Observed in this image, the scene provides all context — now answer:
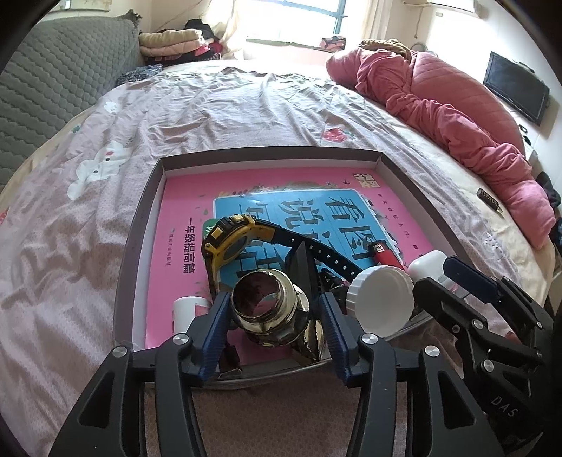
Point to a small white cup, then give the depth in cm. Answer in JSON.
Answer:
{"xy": [188, 313], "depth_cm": 11.3}

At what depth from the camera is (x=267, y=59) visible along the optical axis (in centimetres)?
195.0

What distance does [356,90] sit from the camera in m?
0.74

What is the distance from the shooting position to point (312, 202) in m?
0.23

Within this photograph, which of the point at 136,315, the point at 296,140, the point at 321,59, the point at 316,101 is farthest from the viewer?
the point at 321,59

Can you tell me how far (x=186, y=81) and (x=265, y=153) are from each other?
1.937 feet

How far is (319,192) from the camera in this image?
0.782 feet

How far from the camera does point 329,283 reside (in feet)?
0.51

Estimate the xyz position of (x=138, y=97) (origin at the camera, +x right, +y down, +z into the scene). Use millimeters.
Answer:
(-419, -434, 443)

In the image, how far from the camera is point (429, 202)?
209 mm

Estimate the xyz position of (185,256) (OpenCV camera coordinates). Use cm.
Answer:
(-7.6, 1.2, 16.8)

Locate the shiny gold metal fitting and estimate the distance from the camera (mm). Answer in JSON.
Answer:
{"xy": [270, 309], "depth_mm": 101}

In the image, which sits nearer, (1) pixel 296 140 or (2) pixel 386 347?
(2) pixel 386 347

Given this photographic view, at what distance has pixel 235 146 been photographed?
304mm

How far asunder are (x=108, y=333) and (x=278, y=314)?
0.442 ft

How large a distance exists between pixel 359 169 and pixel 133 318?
1.028 feet

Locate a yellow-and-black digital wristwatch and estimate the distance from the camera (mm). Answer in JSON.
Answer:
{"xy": [234, 237], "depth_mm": 141}

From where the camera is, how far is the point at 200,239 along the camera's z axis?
18.0 cm

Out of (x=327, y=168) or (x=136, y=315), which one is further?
(x=327, y=168)

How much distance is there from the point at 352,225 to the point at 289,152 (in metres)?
0.12

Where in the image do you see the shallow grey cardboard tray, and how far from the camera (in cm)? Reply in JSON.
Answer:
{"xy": [141, 225], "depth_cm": 15.9}

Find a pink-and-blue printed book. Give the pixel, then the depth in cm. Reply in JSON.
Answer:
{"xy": [183, 197], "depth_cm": 21.1}
